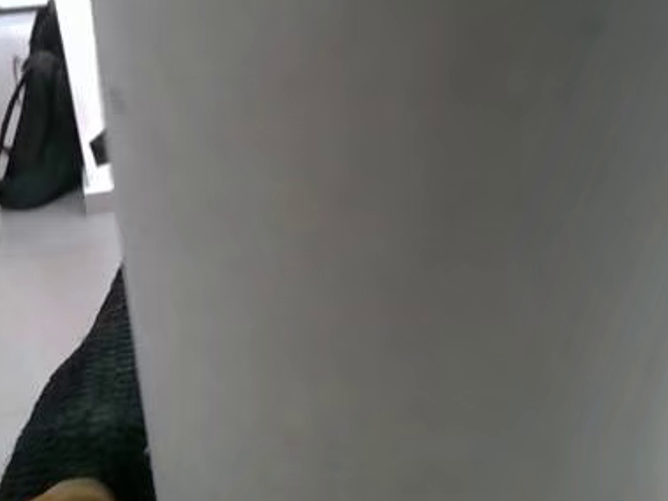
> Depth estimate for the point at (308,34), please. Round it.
4 cm.
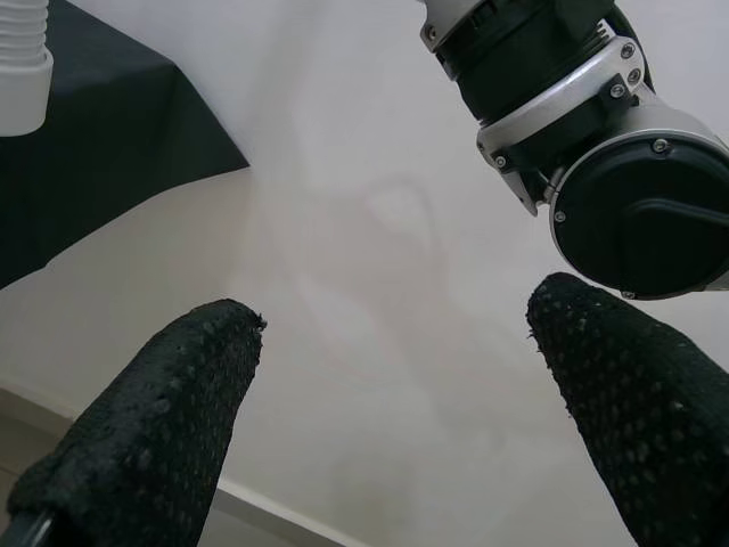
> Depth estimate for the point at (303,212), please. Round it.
51 cm.
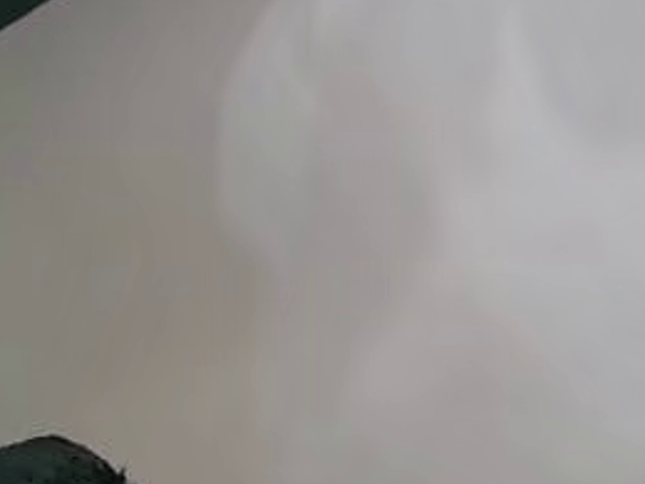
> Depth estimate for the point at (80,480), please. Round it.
9 cm.
